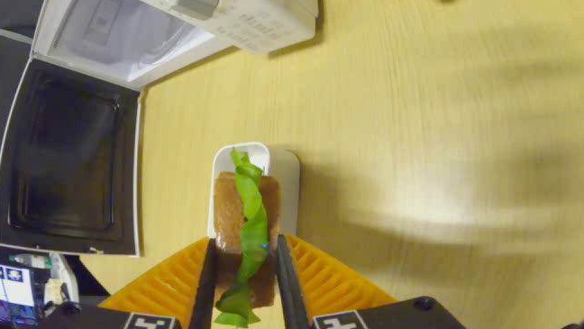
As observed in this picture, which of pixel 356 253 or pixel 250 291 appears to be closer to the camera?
pixel 250 291

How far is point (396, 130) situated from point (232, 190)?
140mm

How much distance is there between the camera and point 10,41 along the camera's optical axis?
0.53 meters

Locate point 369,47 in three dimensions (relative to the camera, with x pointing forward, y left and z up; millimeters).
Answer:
(231, -73, 114)

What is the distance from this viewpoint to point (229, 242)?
0.14m

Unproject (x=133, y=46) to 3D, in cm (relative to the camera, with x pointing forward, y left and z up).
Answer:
(37.6, 25.2, 21.4)

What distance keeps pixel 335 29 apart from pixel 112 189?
17.49 inches

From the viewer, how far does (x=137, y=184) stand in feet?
1.54

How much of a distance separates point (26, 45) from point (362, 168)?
1.11m

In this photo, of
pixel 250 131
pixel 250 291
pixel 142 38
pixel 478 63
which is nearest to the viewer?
pixel 250 291

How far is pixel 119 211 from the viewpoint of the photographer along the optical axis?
424mm

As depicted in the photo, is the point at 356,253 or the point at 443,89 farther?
the point at 356,253

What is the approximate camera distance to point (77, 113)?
394 mm

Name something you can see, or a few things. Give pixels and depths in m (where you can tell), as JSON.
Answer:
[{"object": "wooden table", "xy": [468, 111], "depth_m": 0.179}, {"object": "sandwich", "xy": [244, 229], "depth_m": 0.134}, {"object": "small white dish", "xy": [278, 169]}]

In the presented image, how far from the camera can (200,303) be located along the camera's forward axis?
8.9cm

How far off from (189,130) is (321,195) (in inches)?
9.17

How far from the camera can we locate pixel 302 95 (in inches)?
10.70

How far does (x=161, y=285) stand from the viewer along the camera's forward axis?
9.5 centimetres
